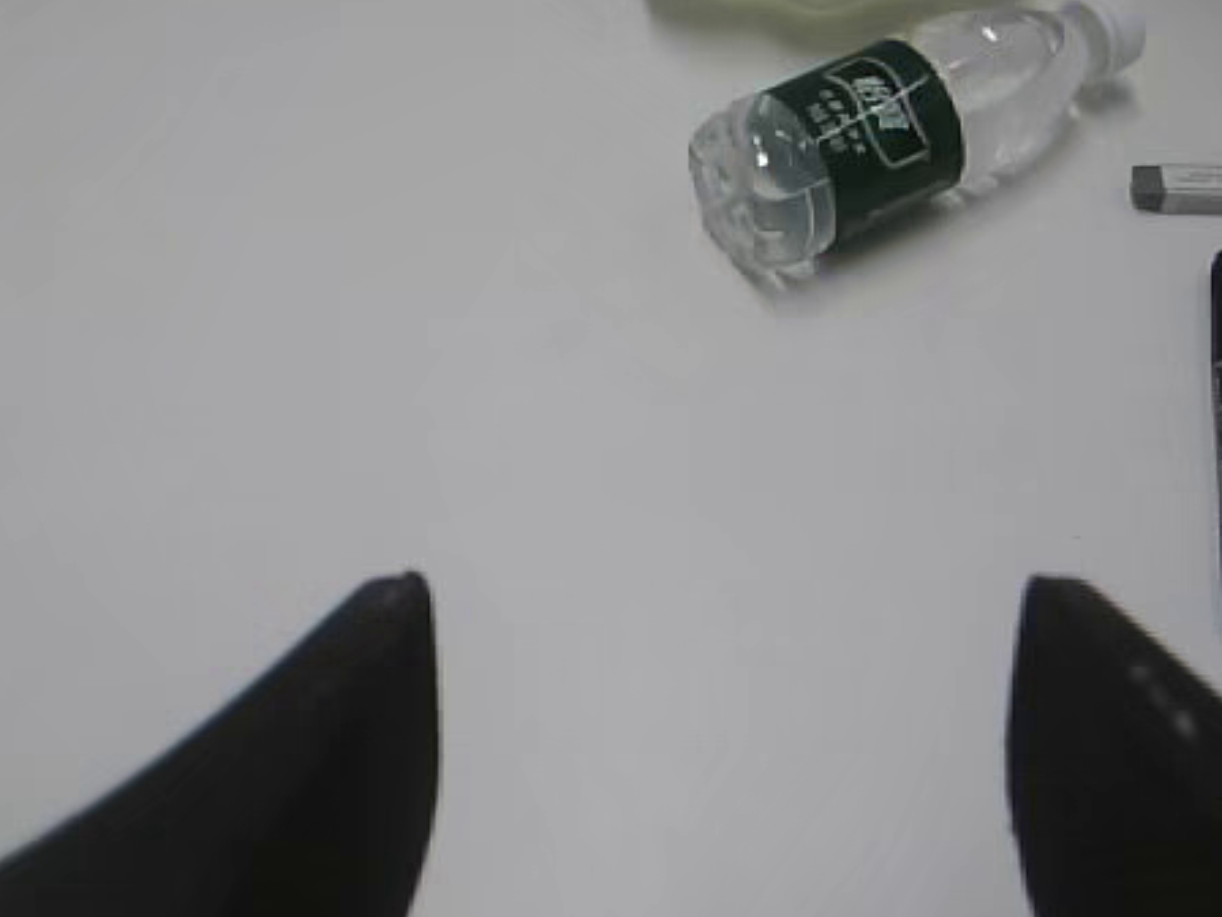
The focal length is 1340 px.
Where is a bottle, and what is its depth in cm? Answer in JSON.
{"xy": [956, 102], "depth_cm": 44.8}
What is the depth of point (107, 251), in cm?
49.2
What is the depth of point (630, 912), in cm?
33.0
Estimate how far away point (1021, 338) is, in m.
0.441
